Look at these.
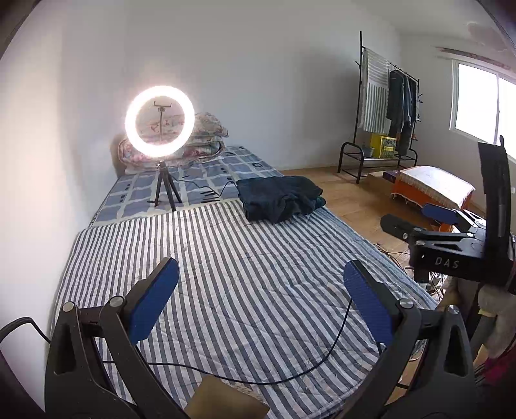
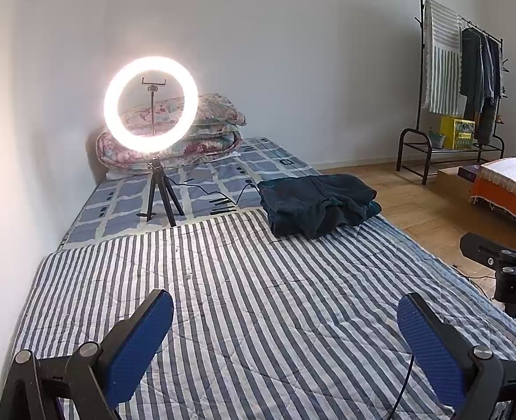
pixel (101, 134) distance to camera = 1.15 m
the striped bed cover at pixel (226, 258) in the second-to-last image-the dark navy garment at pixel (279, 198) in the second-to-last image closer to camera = the striped bed cover
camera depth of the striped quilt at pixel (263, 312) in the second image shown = 0.47 m
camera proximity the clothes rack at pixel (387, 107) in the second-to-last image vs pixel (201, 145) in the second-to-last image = pixel (201, 145) in the second-to-last image
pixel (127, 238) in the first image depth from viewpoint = 0.58 m
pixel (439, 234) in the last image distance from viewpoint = 1.25 m
